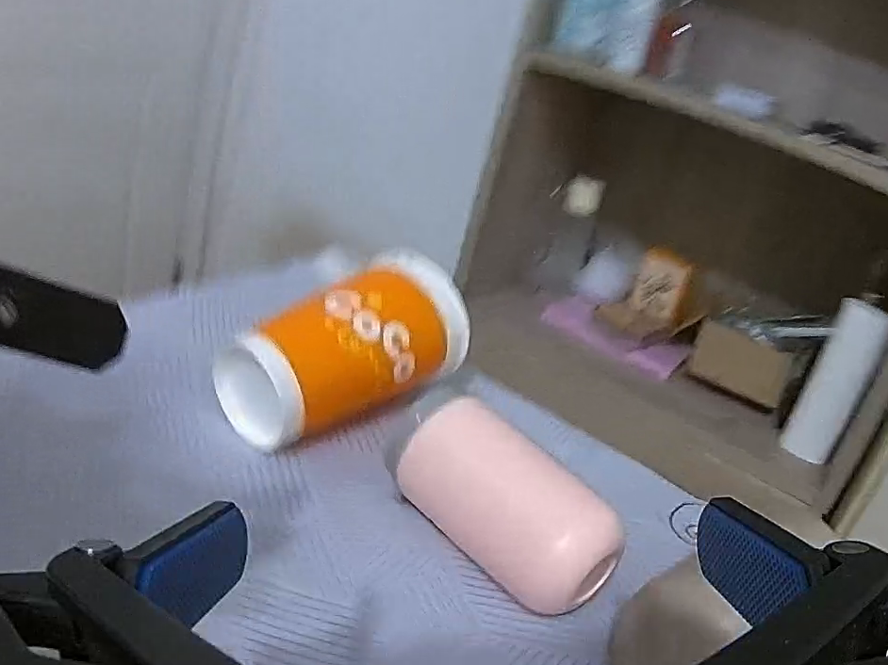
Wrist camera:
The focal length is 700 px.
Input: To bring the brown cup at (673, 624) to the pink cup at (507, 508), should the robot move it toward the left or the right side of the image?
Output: left
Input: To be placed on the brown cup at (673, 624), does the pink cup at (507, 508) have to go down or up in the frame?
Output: down
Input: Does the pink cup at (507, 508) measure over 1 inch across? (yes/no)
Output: yes
